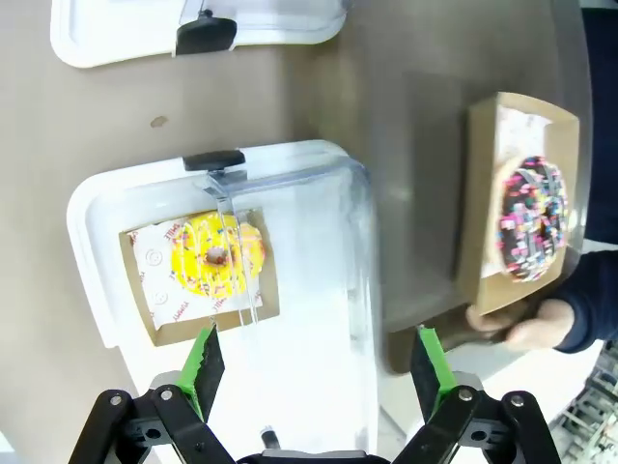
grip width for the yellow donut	92 millimetres
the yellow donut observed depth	335 millimetres
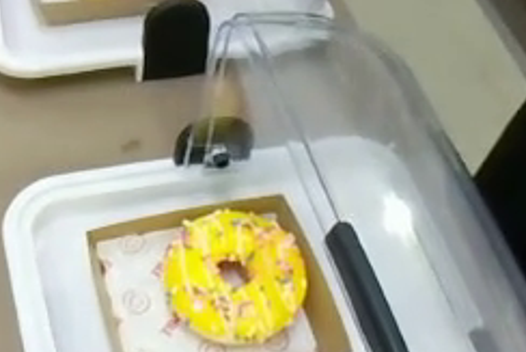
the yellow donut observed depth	490 millimetres
